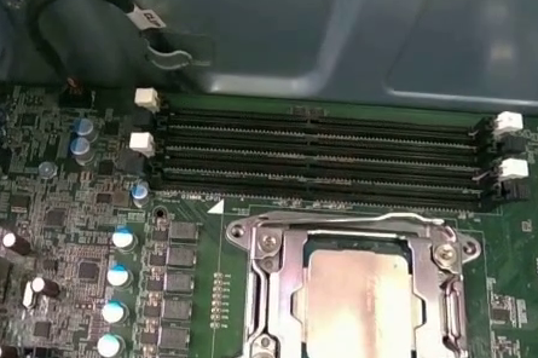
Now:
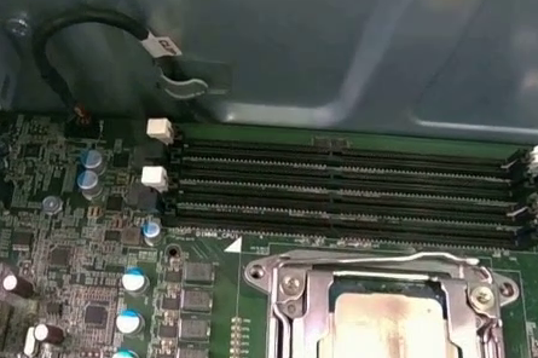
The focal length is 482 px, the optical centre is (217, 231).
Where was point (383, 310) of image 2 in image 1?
[353, 265]
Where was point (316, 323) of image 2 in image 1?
[291, 277]
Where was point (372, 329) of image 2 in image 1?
[343, 283]
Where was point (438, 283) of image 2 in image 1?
[405, 241]
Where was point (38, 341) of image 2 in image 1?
[35, 293]
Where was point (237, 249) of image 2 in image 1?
[220, 211]
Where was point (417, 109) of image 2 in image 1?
[389, 79]
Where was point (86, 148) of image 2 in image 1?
[79, 117]
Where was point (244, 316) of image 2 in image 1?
[225, 271]
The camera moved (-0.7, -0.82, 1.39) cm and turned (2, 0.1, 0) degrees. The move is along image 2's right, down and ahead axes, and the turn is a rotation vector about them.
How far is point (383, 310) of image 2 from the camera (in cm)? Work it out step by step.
Same point in image 1: (353, 265)
Lens distortion: small
With the camera's turn undone = (353, 265) rotated by (-2, -0.1, 0) degrees = (353, 282)
Shift in x = 353 − 383 = -30 px
Pixels from centre = 353 − 217 = 136 px
Depth = (focal length × move right − pixels from centre × move ahead) ÷ shift = (482 × (-0.7) − 136 × 1.39) ÷ (-30) = (-337.4 − 189.04) ÷ (-30) = -526.44 ÷ (-30) = 17.5 cm
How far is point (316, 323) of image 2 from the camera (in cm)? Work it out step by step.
Same point in image 1: (291, 277)
Lens distortion: small
With the camera's turn undone = (291, 277) rotated by (-2, -0.1, 0) degrees = (290, 294)
Shift in y = 294 − 323 = -29 px
Pixels from centre = 294 − 231 = 63 px
Depth = (focal length × move down − pixels from centre × move ahead) ÷ shift = (482 × (-0.82) − 63 × 1.39) ÷ (-29) = (-395.24 − 87.57) ÷ (-29) = -482.81 ÷ (-29) = 16.6 cm
